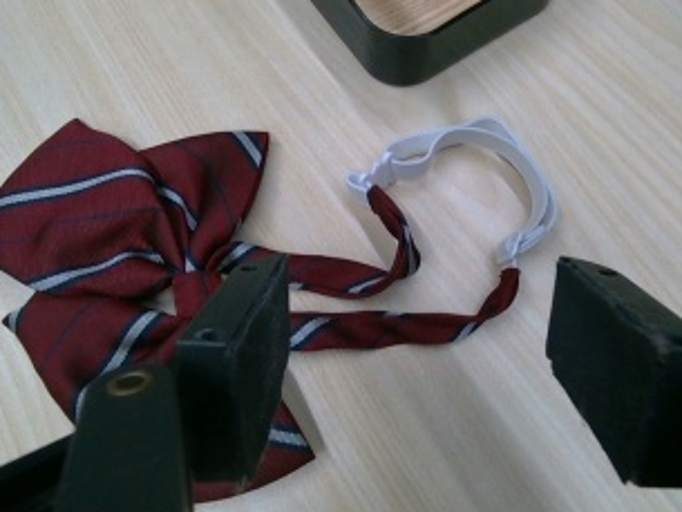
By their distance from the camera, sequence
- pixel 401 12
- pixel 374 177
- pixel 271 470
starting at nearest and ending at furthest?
pixel 271 470 → pixel 374 177 → pixel 401 12

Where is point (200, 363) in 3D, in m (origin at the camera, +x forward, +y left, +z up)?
(0.070, 0.020, -0.015)

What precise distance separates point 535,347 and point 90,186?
17.0 centimetres

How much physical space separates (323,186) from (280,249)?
30mm

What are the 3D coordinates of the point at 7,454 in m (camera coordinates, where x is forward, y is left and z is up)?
(0.168, 0.110, -0.066)

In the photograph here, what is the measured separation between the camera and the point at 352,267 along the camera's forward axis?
0.178m

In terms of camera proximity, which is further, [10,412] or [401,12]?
[401,12]

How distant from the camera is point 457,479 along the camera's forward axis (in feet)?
0.524

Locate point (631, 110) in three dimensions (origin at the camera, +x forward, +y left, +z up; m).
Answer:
(0.194, -0.122, 0.061)

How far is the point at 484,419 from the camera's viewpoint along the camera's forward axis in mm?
165

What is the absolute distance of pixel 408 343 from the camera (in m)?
0.172

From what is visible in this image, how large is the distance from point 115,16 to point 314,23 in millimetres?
85

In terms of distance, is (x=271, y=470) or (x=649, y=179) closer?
(x=271, y=470)

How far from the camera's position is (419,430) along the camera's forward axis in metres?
0.165

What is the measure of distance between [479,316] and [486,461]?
0.161ft

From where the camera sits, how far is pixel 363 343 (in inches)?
6.67

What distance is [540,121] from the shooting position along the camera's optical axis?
19.4 cm

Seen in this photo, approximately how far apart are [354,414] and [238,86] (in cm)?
13.8

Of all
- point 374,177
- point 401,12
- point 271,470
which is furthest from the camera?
point 401,12

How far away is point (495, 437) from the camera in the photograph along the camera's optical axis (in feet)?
0.535

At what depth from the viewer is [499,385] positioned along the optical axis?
16.7 cm
